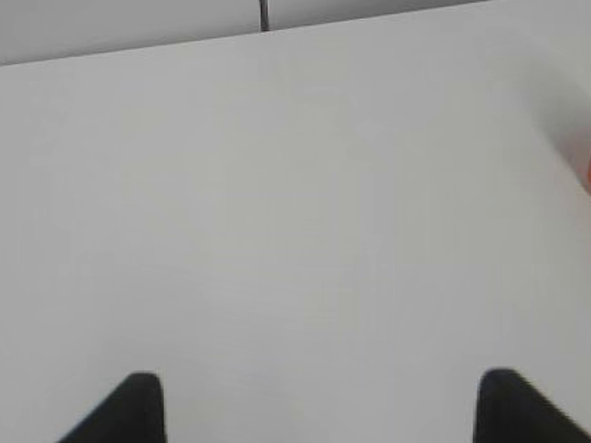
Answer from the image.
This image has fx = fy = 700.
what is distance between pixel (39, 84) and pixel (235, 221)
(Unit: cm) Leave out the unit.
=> 27.9
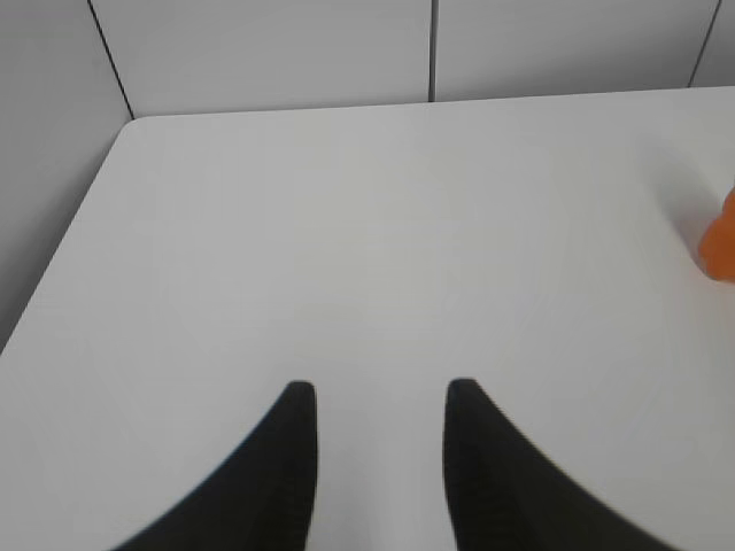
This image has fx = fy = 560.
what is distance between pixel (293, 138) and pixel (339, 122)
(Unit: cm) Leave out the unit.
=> 6.2
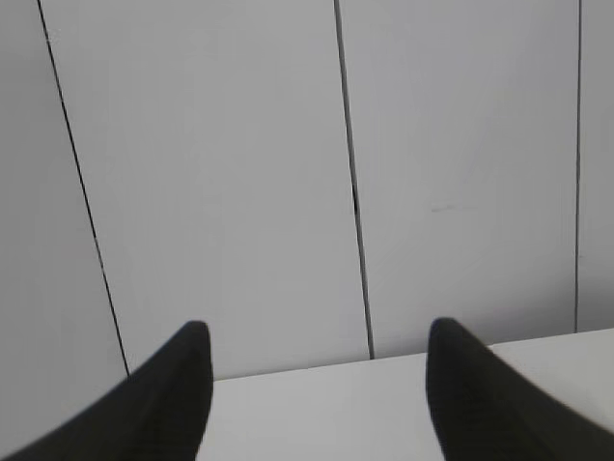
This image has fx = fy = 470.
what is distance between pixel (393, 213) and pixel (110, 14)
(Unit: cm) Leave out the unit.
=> 48.0
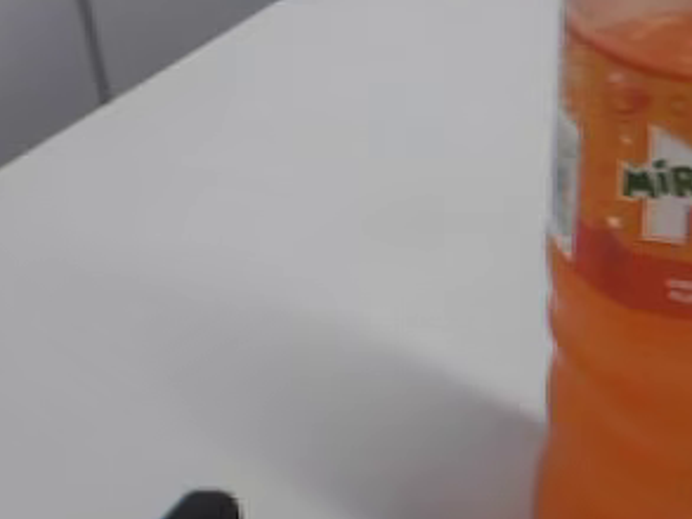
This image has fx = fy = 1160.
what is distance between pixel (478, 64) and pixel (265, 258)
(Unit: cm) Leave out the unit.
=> 16.0
